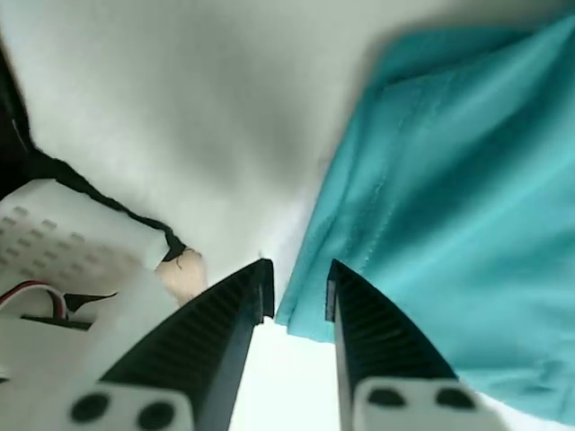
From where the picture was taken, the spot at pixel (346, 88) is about 5 inches away.
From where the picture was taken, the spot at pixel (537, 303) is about 6 inches away.
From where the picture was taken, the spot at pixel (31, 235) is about 6 inches away.
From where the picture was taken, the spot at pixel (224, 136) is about 5 inches away.
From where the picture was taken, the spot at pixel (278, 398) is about 8 inches away.
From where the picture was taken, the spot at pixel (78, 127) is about 6 inches away.
